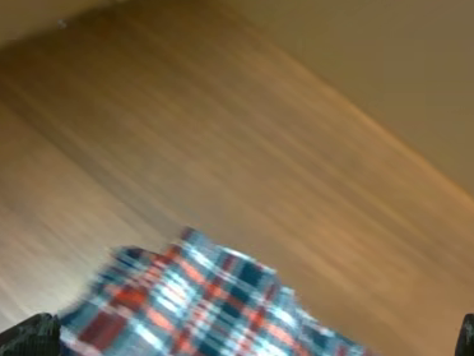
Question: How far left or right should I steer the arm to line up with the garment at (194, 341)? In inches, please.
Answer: 1.6 in left.

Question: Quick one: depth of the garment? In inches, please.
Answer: 9.9 in.

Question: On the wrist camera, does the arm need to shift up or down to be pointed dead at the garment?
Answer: Down.

